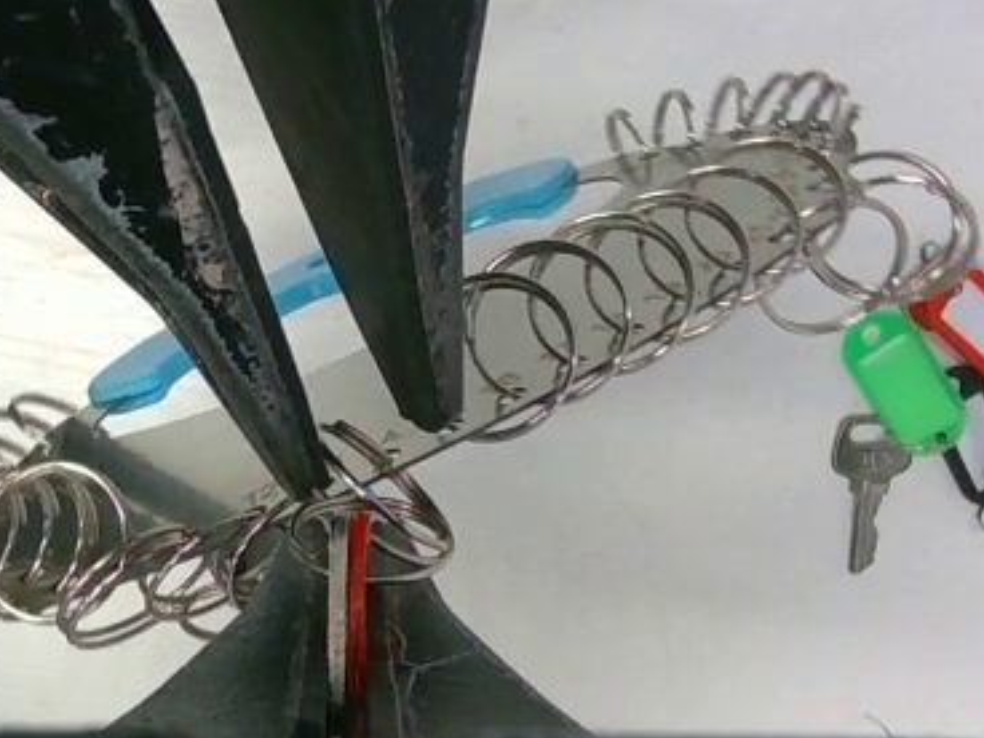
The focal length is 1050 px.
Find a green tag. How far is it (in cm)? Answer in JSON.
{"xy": [891, 364], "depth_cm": 30.9}
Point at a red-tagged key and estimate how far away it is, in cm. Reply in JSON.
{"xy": [974, 319], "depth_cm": 30.4}
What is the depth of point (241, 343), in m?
0.104
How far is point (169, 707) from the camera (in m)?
0.082
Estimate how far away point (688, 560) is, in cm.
33.1
